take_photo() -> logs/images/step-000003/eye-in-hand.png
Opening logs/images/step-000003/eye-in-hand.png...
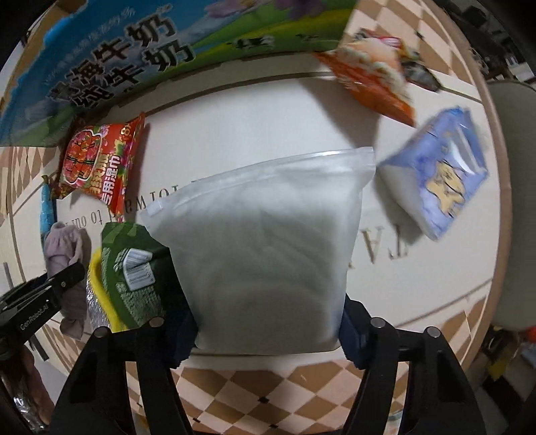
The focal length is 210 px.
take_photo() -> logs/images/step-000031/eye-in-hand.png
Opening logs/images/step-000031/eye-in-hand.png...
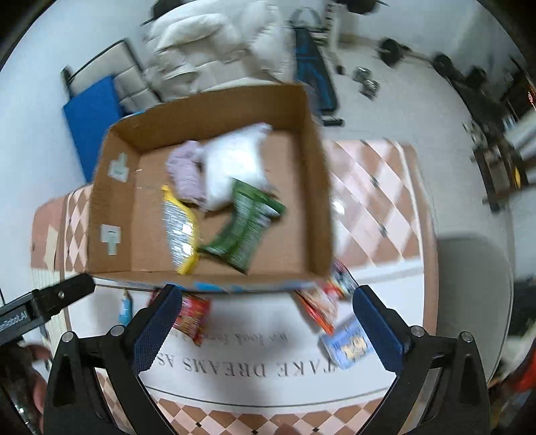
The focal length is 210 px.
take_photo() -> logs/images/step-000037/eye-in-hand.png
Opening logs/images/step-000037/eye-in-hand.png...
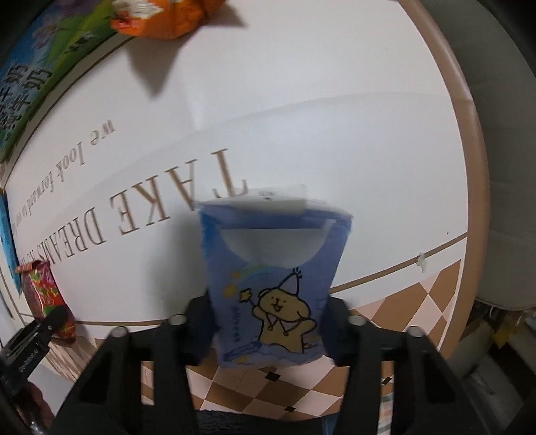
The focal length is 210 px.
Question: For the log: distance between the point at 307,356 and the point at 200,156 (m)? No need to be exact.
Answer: approx. 0.11 metres

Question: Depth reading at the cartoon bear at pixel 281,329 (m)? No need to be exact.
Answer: approx. 0.09 metres

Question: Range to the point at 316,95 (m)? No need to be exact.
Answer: approx. 0.07 metres

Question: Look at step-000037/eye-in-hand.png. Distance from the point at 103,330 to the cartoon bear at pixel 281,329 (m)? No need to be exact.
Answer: approx. 0.12 metres

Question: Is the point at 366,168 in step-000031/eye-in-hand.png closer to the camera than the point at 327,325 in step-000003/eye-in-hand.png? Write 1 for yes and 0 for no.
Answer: 0

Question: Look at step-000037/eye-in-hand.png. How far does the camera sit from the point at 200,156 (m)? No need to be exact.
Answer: approx. 0.08 metres

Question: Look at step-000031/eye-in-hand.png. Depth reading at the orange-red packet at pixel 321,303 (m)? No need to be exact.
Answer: approx. 0.25 metres

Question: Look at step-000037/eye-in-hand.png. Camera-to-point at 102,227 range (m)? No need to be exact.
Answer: approx. 0.08 metres

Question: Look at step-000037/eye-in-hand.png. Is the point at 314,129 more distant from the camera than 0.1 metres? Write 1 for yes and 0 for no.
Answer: 0

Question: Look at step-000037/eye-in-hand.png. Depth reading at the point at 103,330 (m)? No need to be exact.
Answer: approx. 0.10 metres

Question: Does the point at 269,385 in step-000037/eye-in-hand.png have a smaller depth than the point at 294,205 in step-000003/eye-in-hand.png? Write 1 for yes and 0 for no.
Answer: 0

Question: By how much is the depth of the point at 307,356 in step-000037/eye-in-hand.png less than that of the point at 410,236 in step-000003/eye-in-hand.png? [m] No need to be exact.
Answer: 0.02 metres

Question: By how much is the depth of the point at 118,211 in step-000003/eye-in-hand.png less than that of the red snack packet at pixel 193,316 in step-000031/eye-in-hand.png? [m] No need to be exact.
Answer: 0.16 metres

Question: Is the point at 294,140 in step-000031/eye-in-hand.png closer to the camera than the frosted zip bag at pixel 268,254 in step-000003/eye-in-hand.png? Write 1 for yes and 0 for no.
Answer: 0

